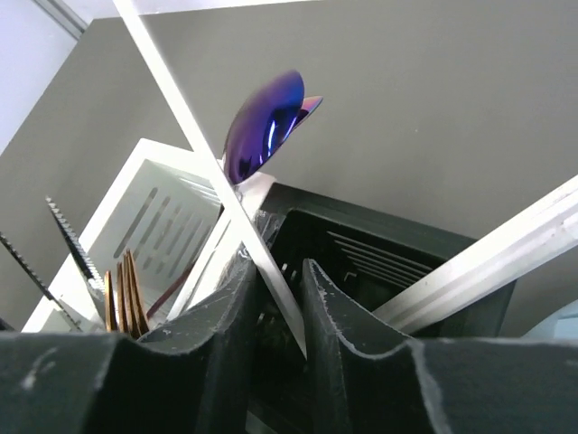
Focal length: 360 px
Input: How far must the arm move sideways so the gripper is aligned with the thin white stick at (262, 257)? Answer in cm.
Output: Left: 0.6 cm
